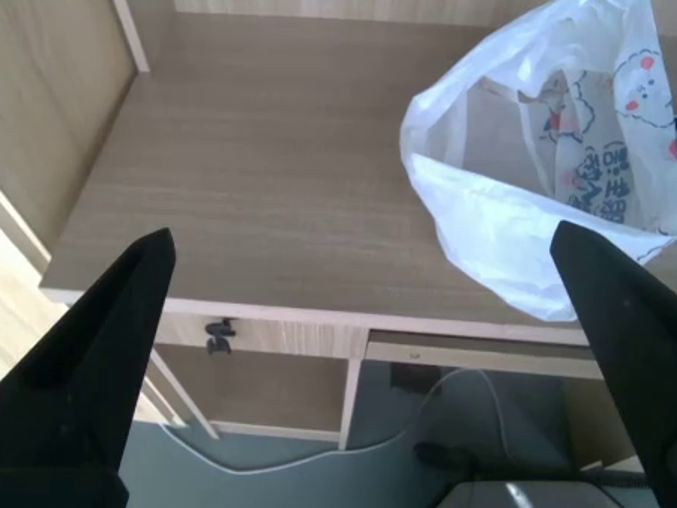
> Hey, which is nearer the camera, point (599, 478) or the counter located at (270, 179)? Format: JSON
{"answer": "counter located at (270, 179)"}
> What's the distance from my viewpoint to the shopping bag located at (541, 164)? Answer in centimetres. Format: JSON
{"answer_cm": 57.0}
